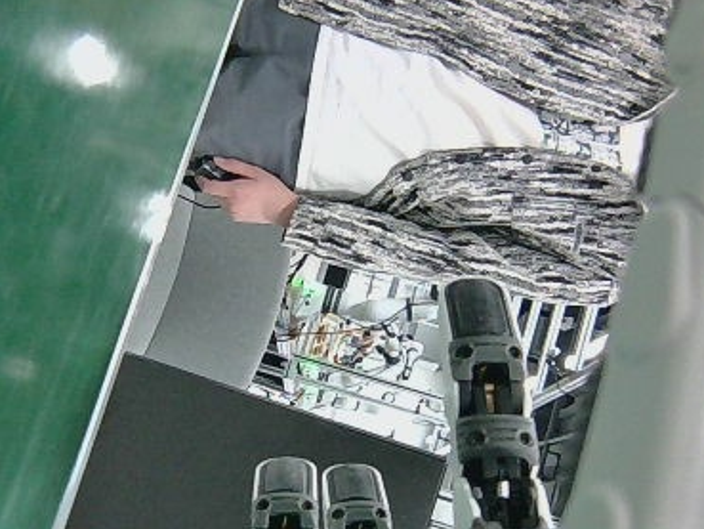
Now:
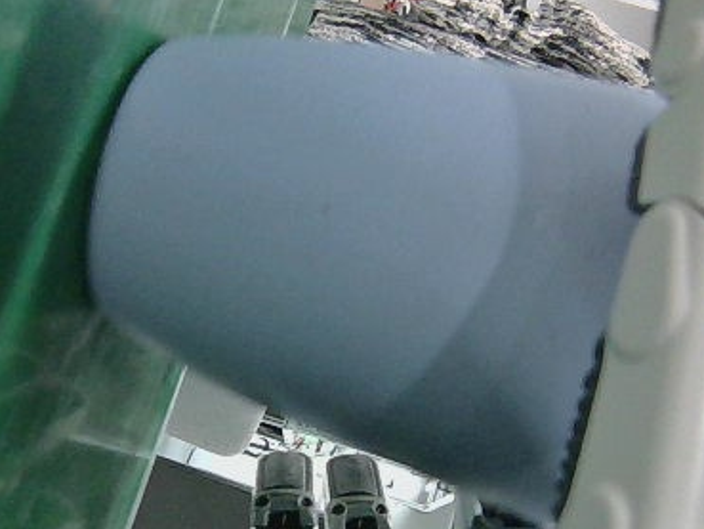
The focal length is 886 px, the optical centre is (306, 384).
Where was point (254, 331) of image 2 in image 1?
moved
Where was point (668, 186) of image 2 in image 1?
moved
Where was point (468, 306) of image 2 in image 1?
moved
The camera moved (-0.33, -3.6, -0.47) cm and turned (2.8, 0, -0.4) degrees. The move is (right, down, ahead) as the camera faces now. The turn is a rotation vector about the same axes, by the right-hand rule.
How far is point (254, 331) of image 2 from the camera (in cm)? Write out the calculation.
In image 1: it moved, so can't triangulate
Depth by eye ≈ 14.7 cm
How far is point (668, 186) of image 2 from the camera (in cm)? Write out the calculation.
In image 1: it moved, so can't triangulate
Depth by eye ≈ 8.7 cm
